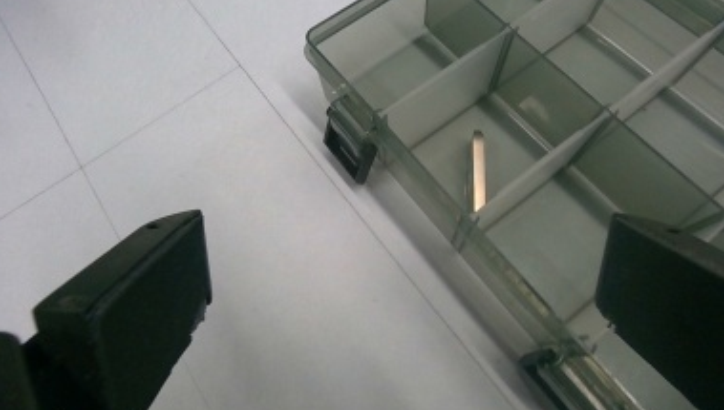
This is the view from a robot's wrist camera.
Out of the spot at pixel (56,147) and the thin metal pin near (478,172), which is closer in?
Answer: the thin metal pin near (478,172)
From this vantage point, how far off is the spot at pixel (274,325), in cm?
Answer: 16.7 cm
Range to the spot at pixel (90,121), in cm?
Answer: 20.9 cm
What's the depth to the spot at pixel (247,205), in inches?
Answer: 7.3 in
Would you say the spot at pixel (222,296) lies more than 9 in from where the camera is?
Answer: no
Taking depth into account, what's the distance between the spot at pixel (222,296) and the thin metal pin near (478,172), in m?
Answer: 0.119 m
